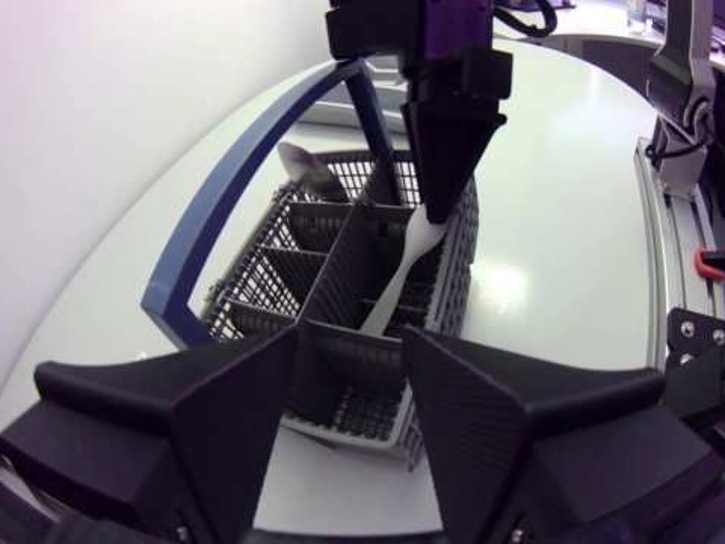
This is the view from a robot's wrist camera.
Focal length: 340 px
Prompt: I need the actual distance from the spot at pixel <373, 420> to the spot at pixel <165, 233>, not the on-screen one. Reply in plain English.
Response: Straight-line distance, the spot at pixel <373, 420> to the spot at pixel <165, 233>: 464 millimeters.

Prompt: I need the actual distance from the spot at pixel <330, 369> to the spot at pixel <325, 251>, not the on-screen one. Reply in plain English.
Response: Straight-line distance, the spot at pixel <330, 369> to the spot at pixel <325, 251>: 103 millimeters.

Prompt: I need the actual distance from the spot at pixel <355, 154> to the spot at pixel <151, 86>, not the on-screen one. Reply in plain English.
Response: Straight-line distance, the spot at pixel <355, 154> to the spot at pixel <151, 86>: 625 millimeters.

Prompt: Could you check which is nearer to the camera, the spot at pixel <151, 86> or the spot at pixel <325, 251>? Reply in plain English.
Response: In this photo, of the spot at pixel <151, 86> and the spot at pixel <325, 251>, the one closer to the camera is the spot at pixel <325, 251>.

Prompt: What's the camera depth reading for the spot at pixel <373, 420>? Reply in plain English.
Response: Measured from the camera, the spot at pixel <373, 420> is 253 millimeters away.

